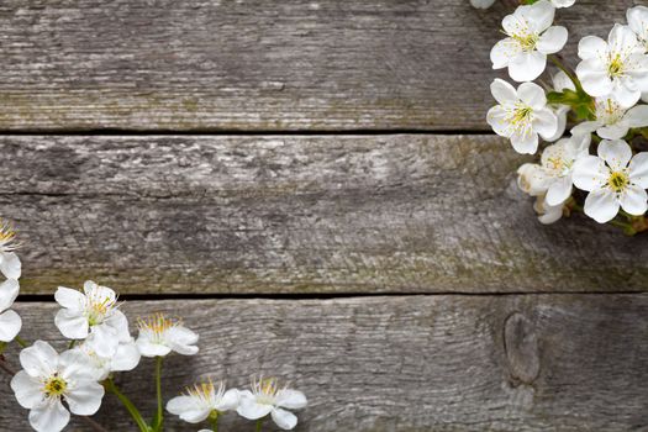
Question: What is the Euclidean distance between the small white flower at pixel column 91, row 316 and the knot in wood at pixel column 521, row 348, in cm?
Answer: 15.1 centimetres

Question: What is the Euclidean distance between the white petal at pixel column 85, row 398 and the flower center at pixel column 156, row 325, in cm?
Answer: 3.7 centimetres

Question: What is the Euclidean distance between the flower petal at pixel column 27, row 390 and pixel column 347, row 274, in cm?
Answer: 11.8 centimetres

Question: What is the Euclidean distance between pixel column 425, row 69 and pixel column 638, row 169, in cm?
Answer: 8.6 centimetres

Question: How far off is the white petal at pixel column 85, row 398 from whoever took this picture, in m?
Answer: 0.494 metres

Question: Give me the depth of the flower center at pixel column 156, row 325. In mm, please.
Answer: 515 millimetres

